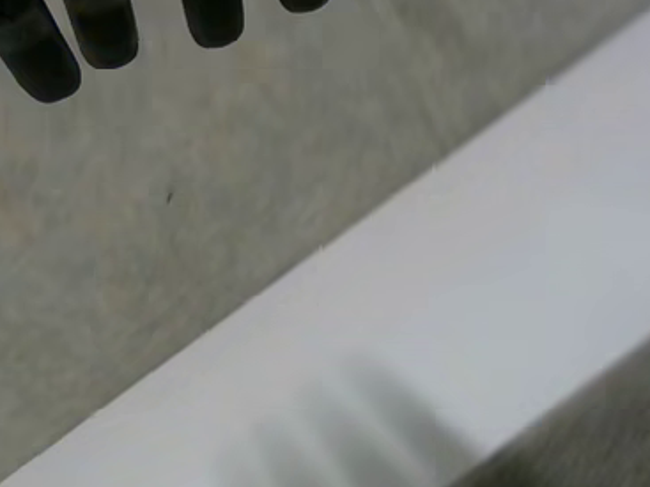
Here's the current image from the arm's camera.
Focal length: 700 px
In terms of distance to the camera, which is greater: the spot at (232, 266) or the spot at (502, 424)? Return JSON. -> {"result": "spot at (232, 266)"}
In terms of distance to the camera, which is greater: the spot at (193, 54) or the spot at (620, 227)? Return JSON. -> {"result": "spot at (193, 54)"}
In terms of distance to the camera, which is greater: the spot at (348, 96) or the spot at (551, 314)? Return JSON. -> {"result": "spot at (348, 96)"}
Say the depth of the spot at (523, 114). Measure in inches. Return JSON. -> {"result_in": 21.8}
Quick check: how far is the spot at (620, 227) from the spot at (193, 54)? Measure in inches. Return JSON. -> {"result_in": 12.1}
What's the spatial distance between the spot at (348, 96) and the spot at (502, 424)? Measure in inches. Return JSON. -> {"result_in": 12.7}
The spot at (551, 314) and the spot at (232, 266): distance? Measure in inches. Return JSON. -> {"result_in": 10.8}
